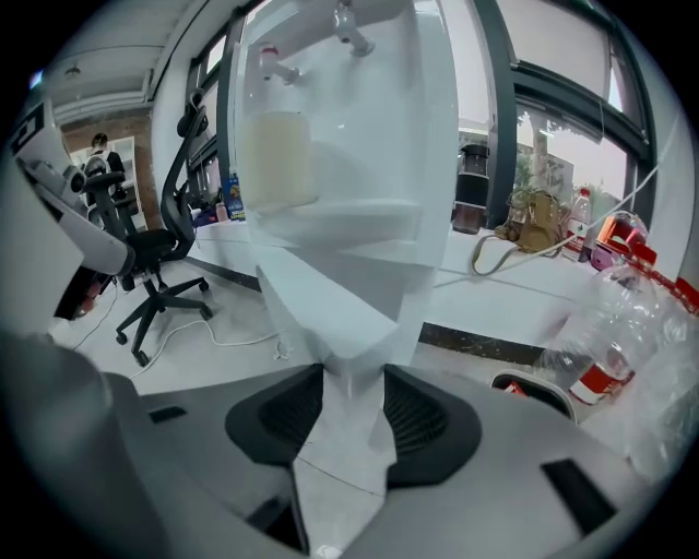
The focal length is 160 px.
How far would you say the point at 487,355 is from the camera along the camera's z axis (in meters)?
0.457

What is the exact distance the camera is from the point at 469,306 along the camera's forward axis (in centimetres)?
43.0

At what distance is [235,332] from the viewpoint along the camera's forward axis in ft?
1.948

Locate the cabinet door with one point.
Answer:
(328, 310)

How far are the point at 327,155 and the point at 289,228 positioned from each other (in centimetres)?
10.1

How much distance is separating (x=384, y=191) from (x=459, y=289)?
0.397 meters

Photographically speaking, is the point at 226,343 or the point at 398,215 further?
the point at 226,343

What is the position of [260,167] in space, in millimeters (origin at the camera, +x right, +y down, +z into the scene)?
(-85, -108, 123)

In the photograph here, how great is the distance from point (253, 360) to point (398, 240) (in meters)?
0.587

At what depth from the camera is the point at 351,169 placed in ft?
0.549

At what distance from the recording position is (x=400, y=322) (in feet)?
0.826

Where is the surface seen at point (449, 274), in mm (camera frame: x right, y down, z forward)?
(272, -25, 423)

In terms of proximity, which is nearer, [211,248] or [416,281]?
[416,281]

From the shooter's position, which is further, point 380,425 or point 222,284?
point 222,284

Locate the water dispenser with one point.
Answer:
(350,130)

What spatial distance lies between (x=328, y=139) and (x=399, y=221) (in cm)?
13.8

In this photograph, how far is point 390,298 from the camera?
243 millimetres

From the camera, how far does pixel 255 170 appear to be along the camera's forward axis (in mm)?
124

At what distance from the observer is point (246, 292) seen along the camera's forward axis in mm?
859
